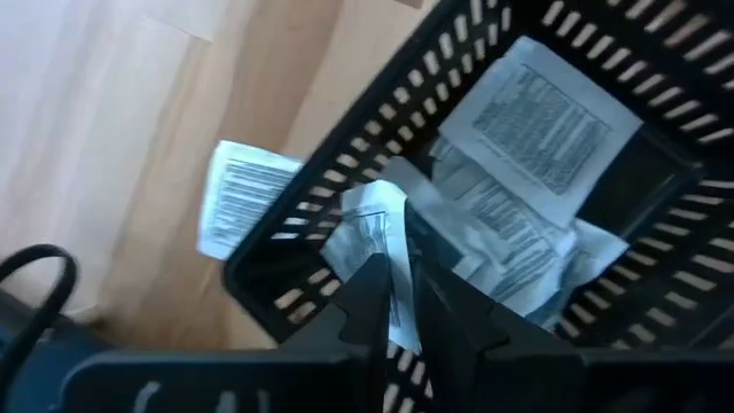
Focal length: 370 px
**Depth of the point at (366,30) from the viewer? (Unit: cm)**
16.5 centimeters.

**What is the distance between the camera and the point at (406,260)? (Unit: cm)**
10.4 centimeters.

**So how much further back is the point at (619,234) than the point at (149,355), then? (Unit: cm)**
10.6 centimeters.

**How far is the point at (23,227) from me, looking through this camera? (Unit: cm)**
20.7 centimeters.

